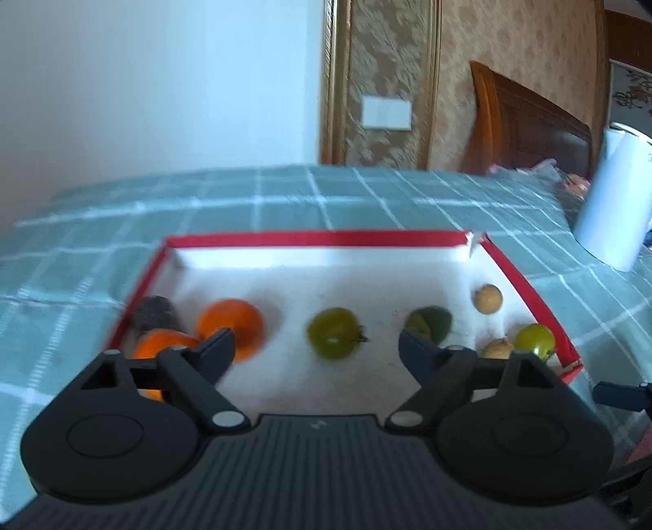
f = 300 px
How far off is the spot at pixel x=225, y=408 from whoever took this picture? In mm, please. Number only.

65

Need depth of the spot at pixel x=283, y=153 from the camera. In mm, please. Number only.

813

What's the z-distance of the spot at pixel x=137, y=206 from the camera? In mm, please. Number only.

393

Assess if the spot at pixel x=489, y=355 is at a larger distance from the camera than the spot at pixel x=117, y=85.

nope

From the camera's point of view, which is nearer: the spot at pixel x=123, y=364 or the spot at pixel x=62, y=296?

spot at pixel x=123, y=364

